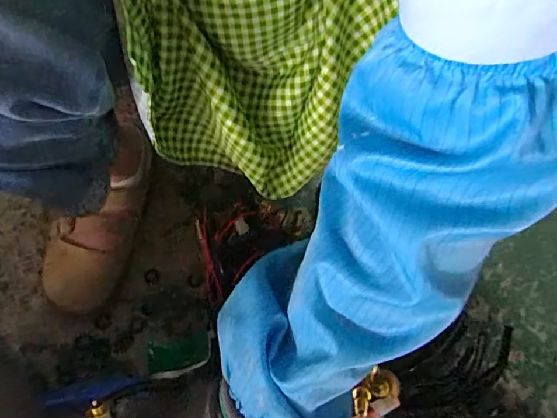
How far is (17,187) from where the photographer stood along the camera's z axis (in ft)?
0.994

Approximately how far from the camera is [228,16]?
13.19 inches

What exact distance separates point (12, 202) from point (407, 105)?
55.4cm

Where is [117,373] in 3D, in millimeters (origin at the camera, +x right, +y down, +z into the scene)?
(-181, 185, 472)

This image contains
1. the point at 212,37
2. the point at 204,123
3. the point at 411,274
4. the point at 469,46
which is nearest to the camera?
the point at 469,46

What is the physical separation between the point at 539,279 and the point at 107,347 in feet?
1.829

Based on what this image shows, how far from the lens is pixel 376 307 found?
0.236 metres

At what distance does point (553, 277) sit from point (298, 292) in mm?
487

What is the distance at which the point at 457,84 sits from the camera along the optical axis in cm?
18.6

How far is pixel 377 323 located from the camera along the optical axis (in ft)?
0.795

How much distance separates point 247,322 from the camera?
0.268 meters

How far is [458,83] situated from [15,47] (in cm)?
19.8

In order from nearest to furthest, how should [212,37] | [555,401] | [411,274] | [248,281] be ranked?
[411,274], [248,281], [212,37], [555,401]

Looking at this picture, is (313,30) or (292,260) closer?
(292,260)

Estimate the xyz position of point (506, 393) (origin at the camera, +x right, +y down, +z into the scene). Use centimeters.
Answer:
(25.7, 21.1, 51.1)

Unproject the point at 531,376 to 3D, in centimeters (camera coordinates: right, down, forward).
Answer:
(29.2, 19.7, 52.7)

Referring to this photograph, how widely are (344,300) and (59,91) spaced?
0.193 meters

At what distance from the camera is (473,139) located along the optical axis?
193 millimetres

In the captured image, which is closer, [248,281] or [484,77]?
[484,77]

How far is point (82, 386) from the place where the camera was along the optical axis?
1.513ft

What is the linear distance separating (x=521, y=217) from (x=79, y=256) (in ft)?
1.480

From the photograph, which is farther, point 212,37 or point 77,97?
point 212,37

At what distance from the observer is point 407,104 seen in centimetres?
20.1
